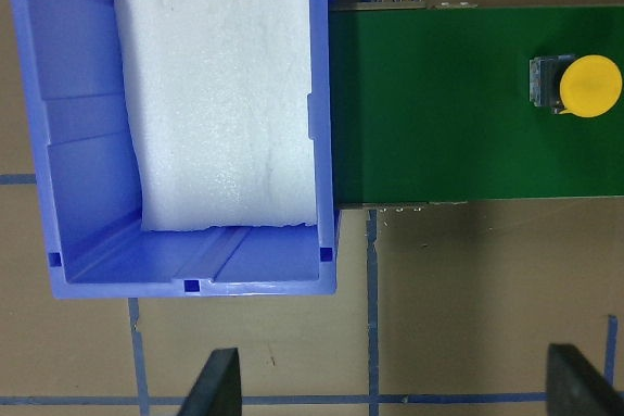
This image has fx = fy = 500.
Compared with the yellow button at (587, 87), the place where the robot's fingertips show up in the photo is lower.
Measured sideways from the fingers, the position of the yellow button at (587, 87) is 143 mm right.
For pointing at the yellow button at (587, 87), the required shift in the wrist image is up.
